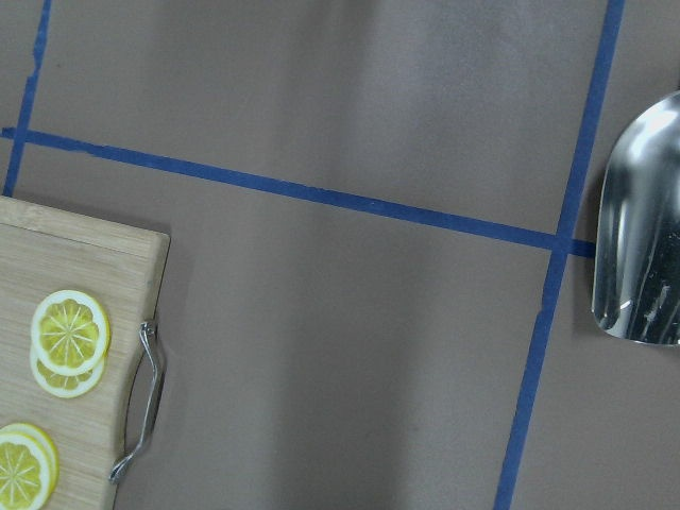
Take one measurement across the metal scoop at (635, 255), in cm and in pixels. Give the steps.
Actual size: about 13.0 cm
Opposite edges: (635, 119), (635, 340)
Apparent size = 340 - 119 = 221 px
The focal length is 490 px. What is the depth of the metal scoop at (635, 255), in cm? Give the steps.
Depth = focal length * actual size / apparent size = 490 * 13.0 / 221 = 28.8 cm
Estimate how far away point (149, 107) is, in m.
0.36
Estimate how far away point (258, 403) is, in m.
0.34
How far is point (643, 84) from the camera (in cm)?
30.6
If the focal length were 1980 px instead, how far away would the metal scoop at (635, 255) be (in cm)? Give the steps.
Depth = focal length * actual size / apparent size = 1980 * 13.0 / 221 = 116.5 cm
